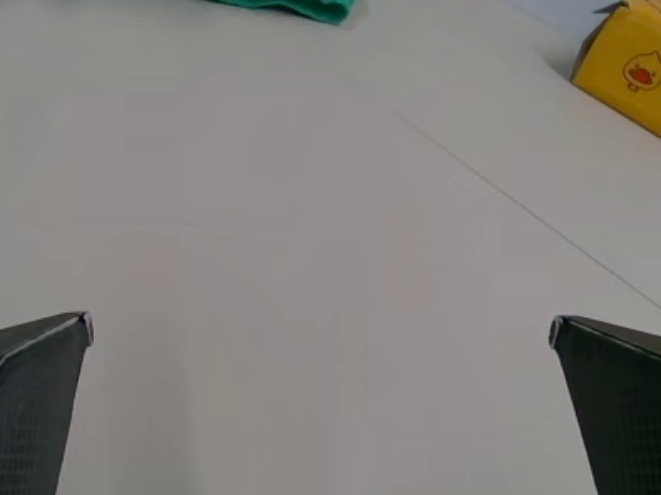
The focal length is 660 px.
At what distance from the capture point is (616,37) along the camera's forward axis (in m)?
0.579

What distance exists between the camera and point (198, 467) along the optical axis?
0.184 metres

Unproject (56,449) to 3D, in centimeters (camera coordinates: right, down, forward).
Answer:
(-3.6, 2.7, 8.4)

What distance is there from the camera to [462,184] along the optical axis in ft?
1.223

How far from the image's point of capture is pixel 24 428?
0.238 ft

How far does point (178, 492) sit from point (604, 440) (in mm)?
125

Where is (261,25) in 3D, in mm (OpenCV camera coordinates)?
(-49, -157, 470)

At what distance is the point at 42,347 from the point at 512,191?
1.117 feet

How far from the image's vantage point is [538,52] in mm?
643

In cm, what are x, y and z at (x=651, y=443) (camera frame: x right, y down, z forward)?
(3.7, 2.2, 7.6)

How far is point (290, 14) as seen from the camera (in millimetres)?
507

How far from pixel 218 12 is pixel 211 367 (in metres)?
0.323

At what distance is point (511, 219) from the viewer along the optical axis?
35.8cm

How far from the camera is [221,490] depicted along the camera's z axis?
0.181 metres

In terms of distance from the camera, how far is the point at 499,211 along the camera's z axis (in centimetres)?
36.3

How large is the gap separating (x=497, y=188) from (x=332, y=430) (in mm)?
221
